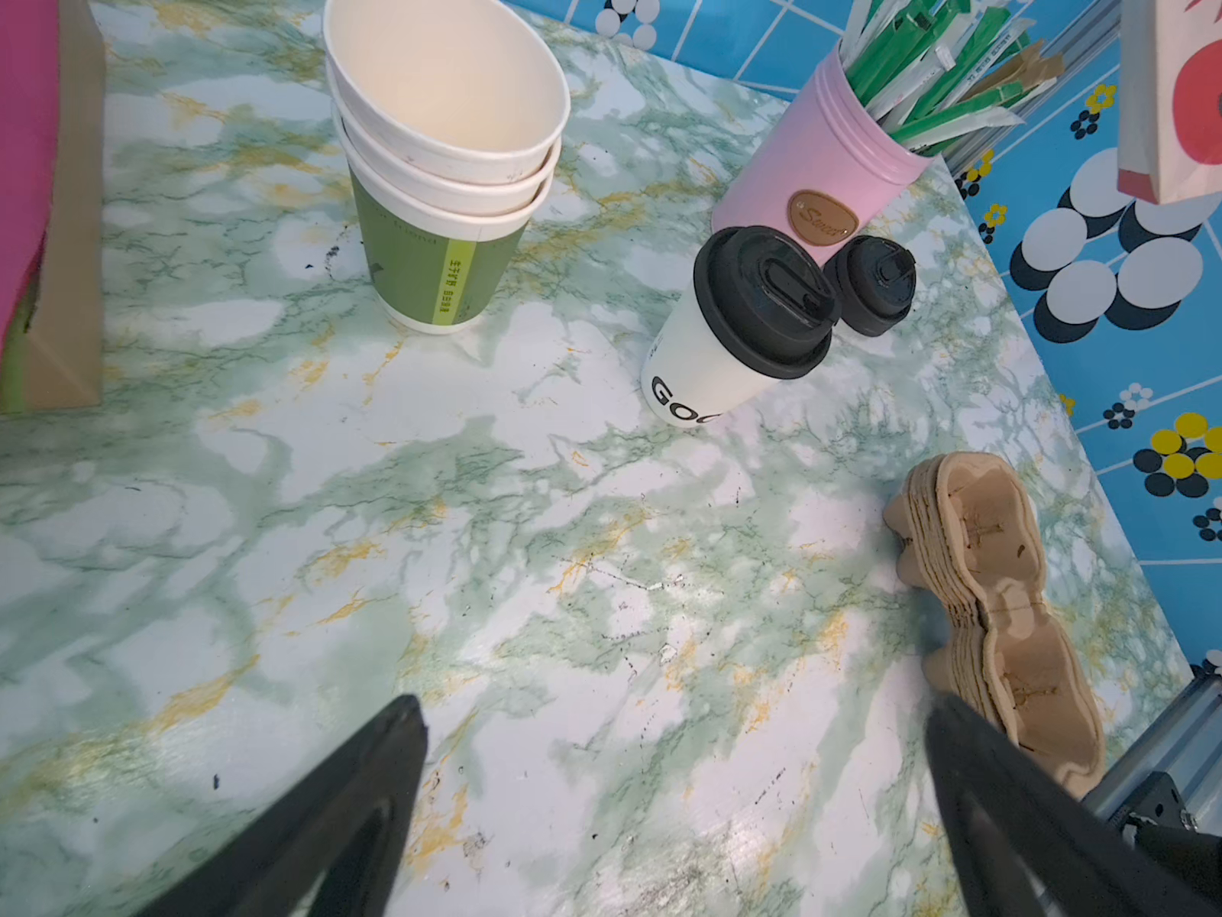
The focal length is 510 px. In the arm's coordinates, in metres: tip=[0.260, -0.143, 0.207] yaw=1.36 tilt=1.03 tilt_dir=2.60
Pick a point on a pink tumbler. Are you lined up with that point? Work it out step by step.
Pink tumbler: pixel (827, 170)
Spot straight below the gripper: (473, 718)
Error right in the picture: about 0.163 m
Error up in the picture: about 0.316 m
Picture right, in the arm's axes = (cos(yaw), sin(yaw)) = (cos(1.36), sin(1.36)) = (0.209, 0.978)
Picture up, in the arm's axes = (-sin(yaw), cos(yaw)) = (-0.978, 0.209)
Move = error right * picture right + error up * picture up = 0.163 * (0.209, 0.978) + 0.316 * (-0.978, 0.209) = (-0.275, 0.225) m
Target = tip + move = (0.260, -0.143) + (-0.275, 0.225) = (-0.015, 0.082) m
Distance to move = sqrt((-0.275)^2 + 0.225^2) = 0.355 m
Lined up (within 0.02 m)? 0.355 >= 0.02, so no
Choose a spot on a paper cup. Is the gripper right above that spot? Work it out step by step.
Paper cup: pixel (445, 78)
Spot straight below the gripper: (473, 718)
Error right in the picture: about -0.073 m
Error up in the picture: about 0.246 m
Picture right, in the arm's axes = (cos(yaw), sin(yaw)) = (cos(1.36), sin(1.36)) = (0.209, 0.978)
Picture up, in the arm's axes = (-sin(yaw), cos(yaw)) = (-0.978, 0.209)
Move = error right * picture right + error up * picture up = -0.073 * (0.209, 0.978) + 0.246 * (-0.978, 0.209) = (-0.256, -0.020) m
Target = tip + move = (0.260, -0.143) + (-0.256, -0.020) = (0.004, -0.163) m
Distance to move = sqrt((-0.256)^2 + (-0.020)^2) = 0.257 m
Lined up (within 0.02 m)? 0.257 >= 0.02, so no
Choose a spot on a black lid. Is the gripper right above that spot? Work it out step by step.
Black lid: pixel (766, 297)
Spot straight below the gripper: (473, 718)
Error right in the picture: about 0.096 m
Error up in the picture: about 0.183 m
Picture right, in the arm's axes = (cos(yaw), sin(yaw)) = (cos(1.36), sin(1.36)) = (0.209, 0.978)
Picture up, in the arm's axes = (-sin(yaw), cos(yaw)) = (-0.978, 0.209)
Move = error right * picture right + error up * picture up = 0.096 * (0.209, 0.978) + 0.183 * (-0.978, 0.209) = (-0.159, 0.132) m
Target = tip + move = (0.260, -0.143) + (-0.159, 0.132) = (0.101, -0.011) m
Distance to move = sqrt((-0.159)^2 + 0.132^2) = 0.207 m
Lined up (within 0.02 m)? 0.207 >= 0.02, so no
